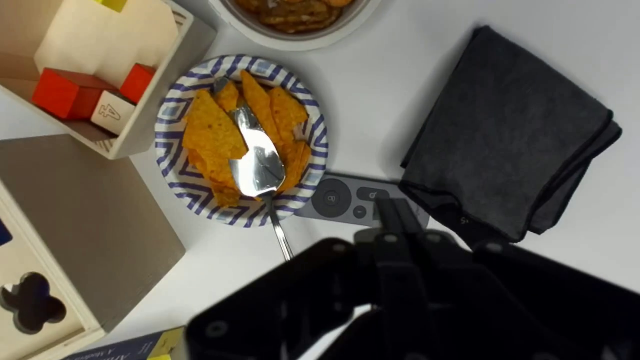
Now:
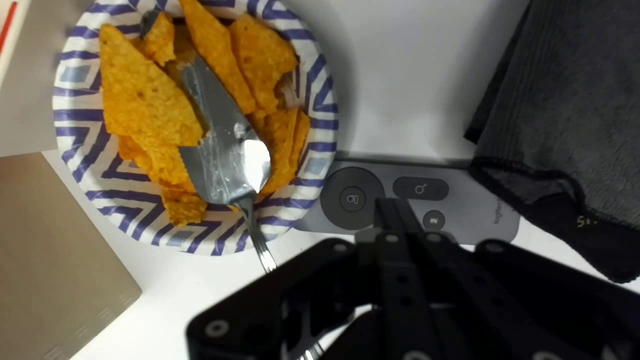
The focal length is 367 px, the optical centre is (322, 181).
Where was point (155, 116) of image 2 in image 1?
[216, 139]
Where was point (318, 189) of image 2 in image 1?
[312, 191]
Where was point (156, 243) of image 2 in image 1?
[209, 217]
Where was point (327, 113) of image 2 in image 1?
[322, 148]
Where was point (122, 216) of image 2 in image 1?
[190, 199]
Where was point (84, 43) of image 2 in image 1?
[180, 93]
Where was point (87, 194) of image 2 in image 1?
[169, 184]
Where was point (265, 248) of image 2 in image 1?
[278, 224]
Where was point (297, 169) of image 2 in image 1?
[300, 178]
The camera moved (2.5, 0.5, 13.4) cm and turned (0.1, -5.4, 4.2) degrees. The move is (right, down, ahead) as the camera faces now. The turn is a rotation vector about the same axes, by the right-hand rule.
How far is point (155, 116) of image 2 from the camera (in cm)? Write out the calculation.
In image 1: (216, 139)
Lens distortion: small
Without the rotation = (216, 139) rotated by (-0.1, 5.4, -4.2) degrees = (250, 147)
Shift in x = 250 - 155 = 95 px
Pixels from centre = 250 - 322 = -72 px
Depth = (focal length * move right - pixels from centre * move ahead) / shift = (367 * 2.5 - (-72) * 13.4) / 95 = (917.5 - (-964.8)) / 95 = 1882.3 / 95 = 19.8 cm
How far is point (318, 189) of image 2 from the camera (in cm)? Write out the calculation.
In image 1: (312, 191)
Lens distortion: small
Without the rotation = (312, 191) rotated by (-0.1, 5.4, -4.2) degrees = (347, 191)
Shift in x = 347 - 318 = 29 px
Pixels from centre = 347 - 322 = 25 px
Depth = (focal length * move right - pixels from centre * move ahead) / shift = (367 * 2.5 - 25 * 13.4) / 29 = (917.5 - 335) / 29 = 582.5 / 29 = 20.1 cm
